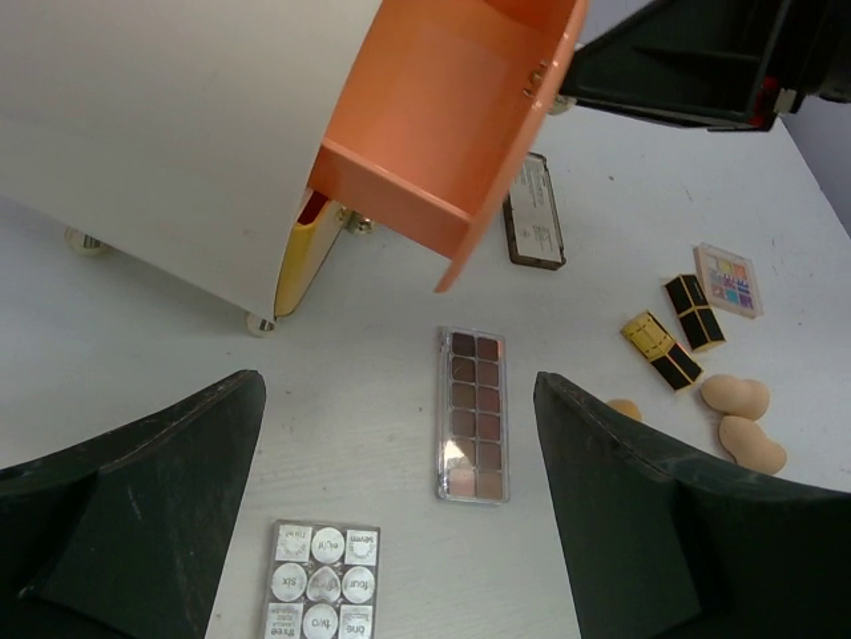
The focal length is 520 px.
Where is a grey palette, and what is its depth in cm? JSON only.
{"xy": [319, 582], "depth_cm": 30.4}
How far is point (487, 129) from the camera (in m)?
0.23
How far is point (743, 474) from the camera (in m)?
0.08
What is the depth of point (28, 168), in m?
0.22
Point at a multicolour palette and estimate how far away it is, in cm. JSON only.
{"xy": [729, 280], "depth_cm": 55.9}
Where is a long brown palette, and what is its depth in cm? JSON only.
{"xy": [474, 413], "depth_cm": 38.9}
